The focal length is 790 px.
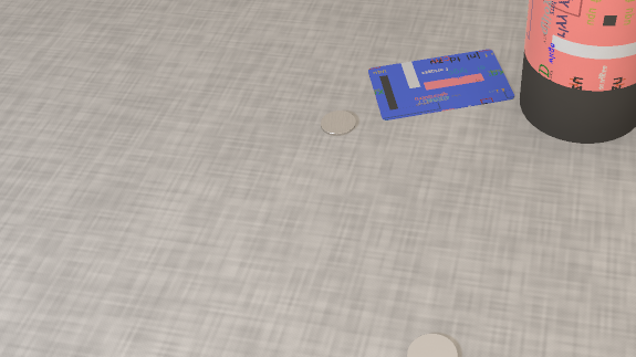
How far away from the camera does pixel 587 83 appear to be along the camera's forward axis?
43.1 centimetres

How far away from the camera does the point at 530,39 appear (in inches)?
17.61

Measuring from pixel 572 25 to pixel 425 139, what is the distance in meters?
0.112

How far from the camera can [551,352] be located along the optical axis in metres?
0.366

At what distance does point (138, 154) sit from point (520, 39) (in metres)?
0.264

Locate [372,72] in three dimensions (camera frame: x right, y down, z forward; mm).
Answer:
(36, -70, 529)

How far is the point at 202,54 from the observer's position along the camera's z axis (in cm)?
56.4

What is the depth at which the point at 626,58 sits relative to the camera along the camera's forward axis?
41.8 cm

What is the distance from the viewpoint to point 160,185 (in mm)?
476

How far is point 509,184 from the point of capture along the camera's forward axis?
0.445 metres

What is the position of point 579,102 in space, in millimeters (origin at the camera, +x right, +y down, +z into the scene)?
(148, -43, 442)

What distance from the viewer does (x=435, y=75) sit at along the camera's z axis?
1.705 ft

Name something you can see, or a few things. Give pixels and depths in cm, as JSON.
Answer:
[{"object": "card", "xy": [439, 84], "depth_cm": 51.3}, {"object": "coin", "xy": [431, 356], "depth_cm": 37.0}]
